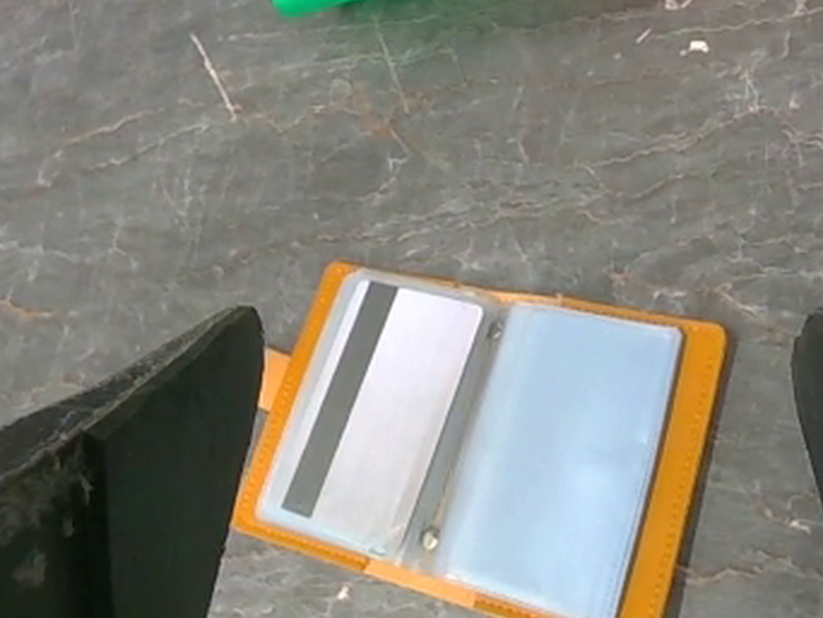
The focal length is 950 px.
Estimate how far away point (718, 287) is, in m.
0.317
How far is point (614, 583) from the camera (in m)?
0.276
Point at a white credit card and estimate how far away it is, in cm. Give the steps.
Pixel: (374, 409)
Edge pixels: (325, 539), (416, 288)
Span in the image = √((416 − 325)² + (539 − 288)²) = 267 px
Actual span ≈ 9.1 cm
Distance from the camera = focal length × actual span / span in the image = 950 × 9.1 / 267 = 32.4 cm
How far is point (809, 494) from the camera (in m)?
0.279
